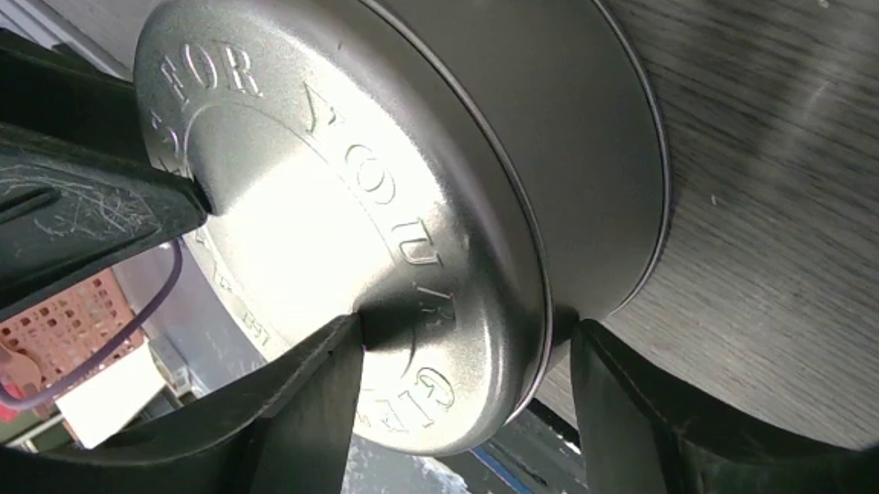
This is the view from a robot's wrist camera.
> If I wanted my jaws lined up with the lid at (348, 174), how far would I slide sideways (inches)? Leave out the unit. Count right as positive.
-0.9
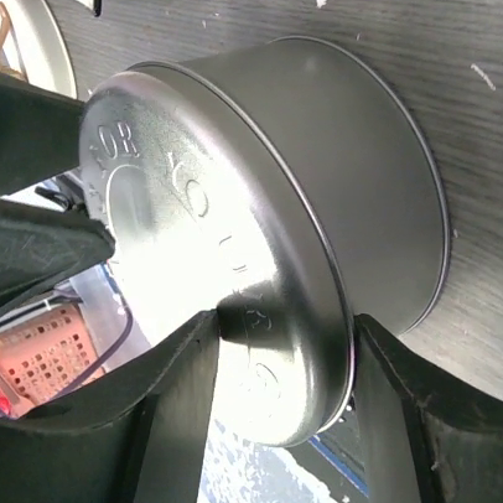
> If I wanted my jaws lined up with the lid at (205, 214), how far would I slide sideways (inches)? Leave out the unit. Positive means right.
-0.9
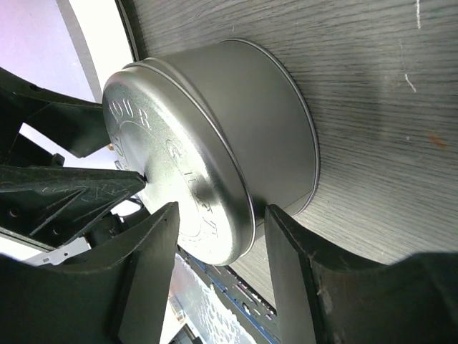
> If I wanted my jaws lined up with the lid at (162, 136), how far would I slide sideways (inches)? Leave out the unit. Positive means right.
-1.1
